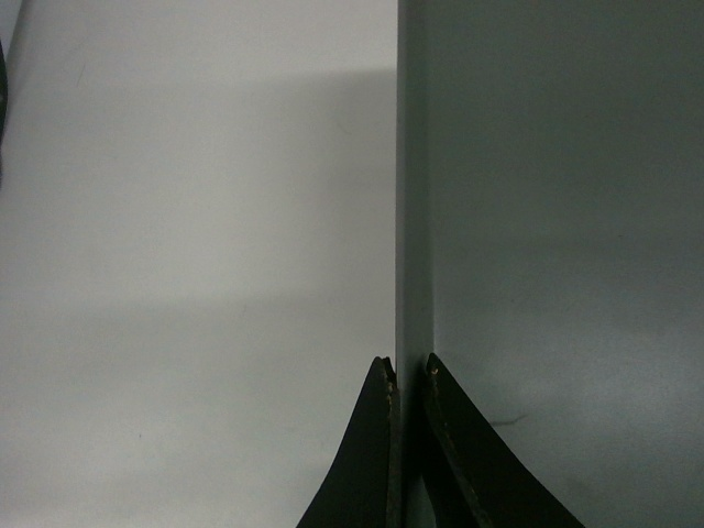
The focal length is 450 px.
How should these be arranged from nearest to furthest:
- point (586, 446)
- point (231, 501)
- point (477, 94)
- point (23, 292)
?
1. point (586, 446)
2. point (477, 94)
3. point (231, 501)
4. point (23, 292)

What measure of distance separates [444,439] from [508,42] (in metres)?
0.118

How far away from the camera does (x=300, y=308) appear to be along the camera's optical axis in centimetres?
21.6

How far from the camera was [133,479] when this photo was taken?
0.194 meters

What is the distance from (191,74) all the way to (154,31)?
1.83 inches

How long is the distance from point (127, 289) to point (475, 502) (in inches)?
8.32

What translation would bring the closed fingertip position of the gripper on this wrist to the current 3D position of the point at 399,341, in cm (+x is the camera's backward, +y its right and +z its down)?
(-2.8, 0.2, -0.4)

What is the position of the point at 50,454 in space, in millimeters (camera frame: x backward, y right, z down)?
(-199, -141, 81)

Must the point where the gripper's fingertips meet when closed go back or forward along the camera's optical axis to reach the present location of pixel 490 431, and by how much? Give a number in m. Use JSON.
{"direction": "back", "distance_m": 0.025}

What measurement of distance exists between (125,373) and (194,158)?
120mm

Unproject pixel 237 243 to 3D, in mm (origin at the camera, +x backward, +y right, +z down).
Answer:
(-230, -65, -16)

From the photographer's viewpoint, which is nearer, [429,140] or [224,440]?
[429,140]

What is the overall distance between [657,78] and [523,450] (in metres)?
0.114

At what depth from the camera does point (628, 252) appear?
0.116m

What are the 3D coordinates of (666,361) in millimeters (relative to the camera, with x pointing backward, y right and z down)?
(-104, 71, 20)

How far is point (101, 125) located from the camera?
26.1cm

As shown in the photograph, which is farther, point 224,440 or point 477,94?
point 224,440

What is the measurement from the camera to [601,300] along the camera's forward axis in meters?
0.108

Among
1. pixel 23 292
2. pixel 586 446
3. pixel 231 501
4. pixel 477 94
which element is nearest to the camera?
pixel 586 446

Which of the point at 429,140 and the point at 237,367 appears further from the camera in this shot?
the point at 237,367

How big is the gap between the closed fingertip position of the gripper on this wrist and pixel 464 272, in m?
0.035

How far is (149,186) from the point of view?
245 mm

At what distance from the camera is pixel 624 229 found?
11.7cm

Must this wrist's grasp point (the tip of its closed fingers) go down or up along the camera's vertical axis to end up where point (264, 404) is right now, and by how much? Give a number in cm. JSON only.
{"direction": "down", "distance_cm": 3.6}

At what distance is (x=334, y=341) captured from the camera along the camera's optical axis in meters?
0.208

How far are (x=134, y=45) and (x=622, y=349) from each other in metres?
0.316

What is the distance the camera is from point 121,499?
0.190 m
